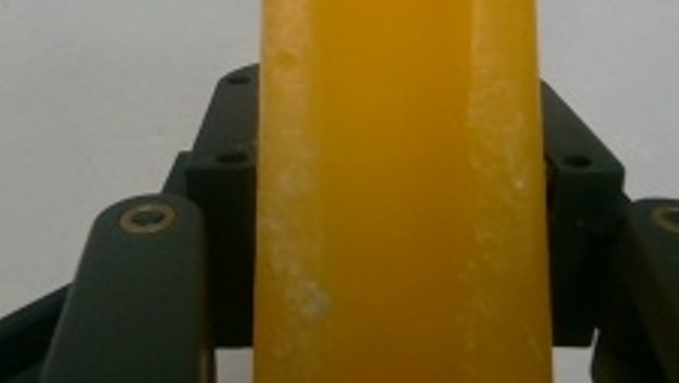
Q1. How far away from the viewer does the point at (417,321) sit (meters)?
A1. 0.071 meters

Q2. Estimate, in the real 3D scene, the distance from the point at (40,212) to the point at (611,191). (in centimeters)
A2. 13.9 centimeters

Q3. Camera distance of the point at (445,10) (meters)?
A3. 0.075 meters

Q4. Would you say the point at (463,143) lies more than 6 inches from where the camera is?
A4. no

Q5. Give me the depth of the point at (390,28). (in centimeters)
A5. 7.4 centimeters

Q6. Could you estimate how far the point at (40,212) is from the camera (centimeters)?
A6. 16.7 centimeters

